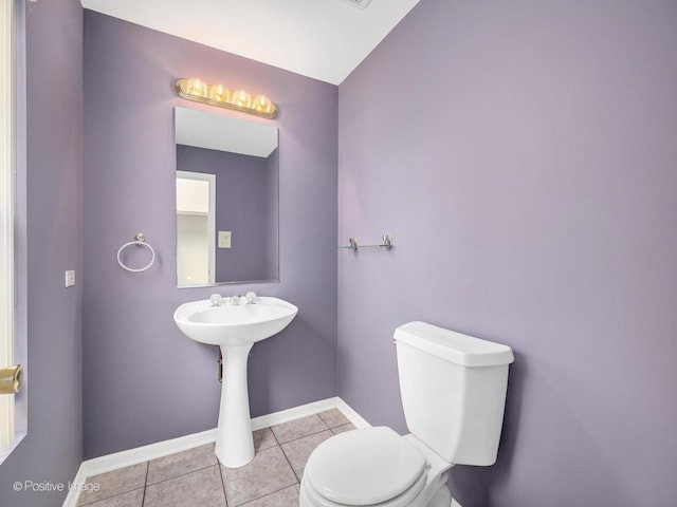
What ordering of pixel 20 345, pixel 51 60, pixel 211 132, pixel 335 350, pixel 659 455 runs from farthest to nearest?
pixel 335 350 > pixel 211 132 > pixel 51 60 > pixel 20 345 > pixel 659 455

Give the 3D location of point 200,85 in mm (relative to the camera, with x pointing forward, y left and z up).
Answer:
(1750, 816, 997)

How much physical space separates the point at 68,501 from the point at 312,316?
1474 millimetres

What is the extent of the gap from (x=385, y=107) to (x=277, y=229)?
3.40ft

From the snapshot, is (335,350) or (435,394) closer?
(435,394)

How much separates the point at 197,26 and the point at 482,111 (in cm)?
163

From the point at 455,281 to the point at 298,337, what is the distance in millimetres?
1238

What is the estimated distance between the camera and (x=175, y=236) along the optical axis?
5.73ft

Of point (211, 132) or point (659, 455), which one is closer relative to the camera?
point (659, 455)

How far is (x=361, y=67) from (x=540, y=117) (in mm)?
1376

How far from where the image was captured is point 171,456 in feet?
5.61

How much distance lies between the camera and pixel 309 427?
199 centimetres

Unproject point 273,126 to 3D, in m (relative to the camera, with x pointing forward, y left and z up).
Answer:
(2.02, 0.44, 0.87)

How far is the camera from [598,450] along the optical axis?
2.77 ft

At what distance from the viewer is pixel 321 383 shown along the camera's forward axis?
7.22ft

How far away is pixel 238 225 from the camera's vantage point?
77.6 inches

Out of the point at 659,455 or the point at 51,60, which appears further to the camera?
the point at 51,60

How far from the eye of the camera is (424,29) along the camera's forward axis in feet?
4.82

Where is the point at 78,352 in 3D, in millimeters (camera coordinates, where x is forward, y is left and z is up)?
(1506, 1321, -503)

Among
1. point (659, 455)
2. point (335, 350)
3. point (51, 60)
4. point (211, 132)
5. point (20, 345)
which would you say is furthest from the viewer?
point (335, 350)

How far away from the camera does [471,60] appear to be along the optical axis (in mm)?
1235

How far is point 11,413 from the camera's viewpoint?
2.75ft

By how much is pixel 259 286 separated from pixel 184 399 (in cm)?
79
